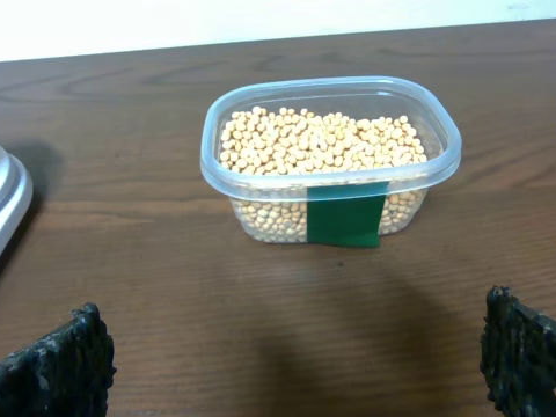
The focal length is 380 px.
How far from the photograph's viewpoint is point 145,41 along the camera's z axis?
534 millimetres

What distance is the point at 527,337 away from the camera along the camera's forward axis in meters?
0.08

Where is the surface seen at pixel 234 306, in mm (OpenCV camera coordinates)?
(-27, 61, 235)

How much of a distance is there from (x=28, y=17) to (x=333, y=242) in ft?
1.72

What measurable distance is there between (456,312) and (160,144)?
292mm

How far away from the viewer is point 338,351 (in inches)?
8.24

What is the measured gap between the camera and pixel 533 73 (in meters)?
0.42

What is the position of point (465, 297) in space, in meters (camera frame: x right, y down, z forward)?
(0.115, 0.054, 0.227)

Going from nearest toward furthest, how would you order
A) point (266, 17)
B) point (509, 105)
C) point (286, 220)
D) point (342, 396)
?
1. point (342, 396)
2. point (286, 220)
3. point (509, 105)
4. point (266, 17)

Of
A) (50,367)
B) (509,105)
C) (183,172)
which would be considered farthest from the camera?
(509,105)

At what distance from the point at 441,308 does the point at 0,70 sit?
617 mm

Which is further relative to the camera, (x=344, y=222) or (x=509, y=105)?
(x=509, y=105)

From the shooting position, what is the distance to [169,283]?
25.0cm

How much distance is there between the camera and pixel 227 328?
0.738ft

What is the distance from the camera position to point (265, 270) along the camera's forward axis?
25.2 cm

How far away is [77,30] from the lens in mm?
519

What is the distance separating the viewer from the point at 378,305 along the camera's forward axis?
0.748 feet

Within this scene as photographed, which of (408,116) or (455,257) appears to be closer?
(455,257)

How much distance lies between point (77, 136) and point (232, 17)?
273 millimetres

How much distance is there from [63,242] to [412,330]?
251mm

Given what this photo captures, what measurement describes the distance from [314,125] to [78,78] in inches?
14.52

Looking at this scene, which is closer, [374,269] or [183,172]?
[374,269]

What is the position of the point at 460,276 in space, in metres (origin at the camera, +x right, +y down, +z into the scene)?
(0.117, 0.043, 0.237)
